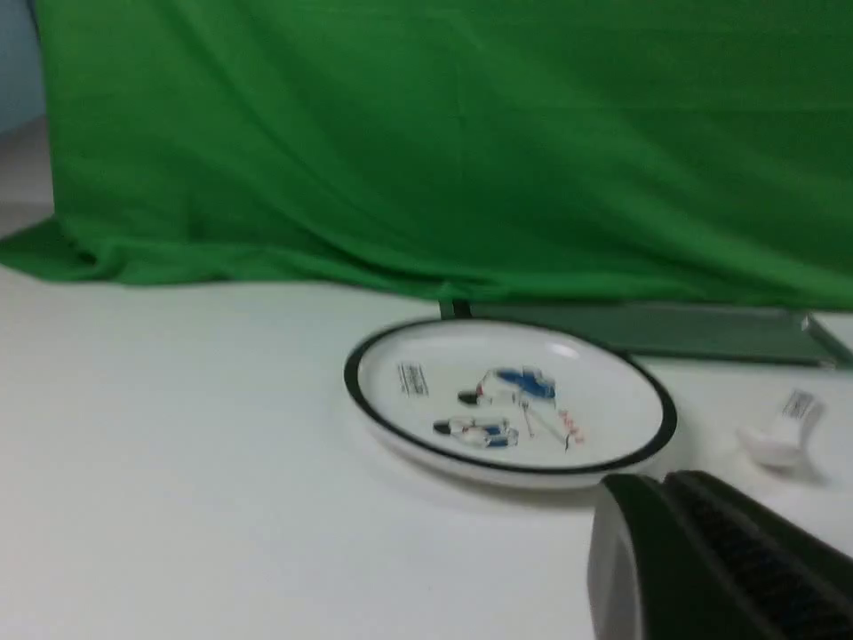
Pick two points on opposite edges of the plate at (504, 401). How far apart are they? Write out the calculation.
Real span ≈ 18.2 cm
Edges: (345, 384), (675, 424)
Span in the image = sqrt((675 - 345)^2 + (424 - 384)^2) = 332 px
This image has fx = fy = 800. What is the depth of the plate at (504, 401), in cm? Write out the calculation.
Distance from the camera = focal length * real span / span in the image = 800 * 18.2 / 332 = 43.9 cm
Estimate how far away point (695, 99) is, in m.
0.609
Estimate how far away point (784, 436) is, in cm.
47.4
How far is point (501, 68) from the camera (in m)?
0.603
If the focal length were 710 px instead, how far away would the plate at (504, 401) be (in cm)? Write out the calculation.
Distance from the camera = focal length * real span / span in the image = 710 * 18.2 / 332 = 38.9 cm
